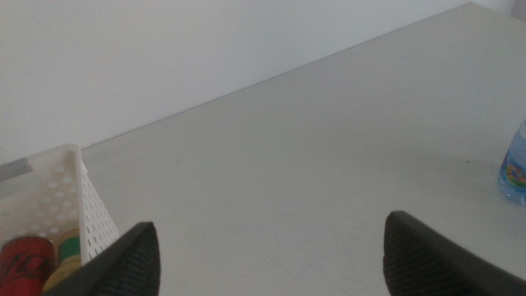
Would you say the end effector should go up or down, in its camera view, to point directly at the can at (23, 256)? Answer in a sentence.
Shift down, then it points at the can at (23, 256).

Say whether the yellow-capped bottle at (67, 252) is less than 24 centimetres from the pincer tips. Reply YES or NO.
NO

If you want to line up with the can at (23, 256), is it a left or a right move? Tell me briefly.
Left, I think.

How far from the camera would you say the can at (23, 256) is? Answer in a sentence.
The can at (23, 256) sits about 39.6 centimetres away.

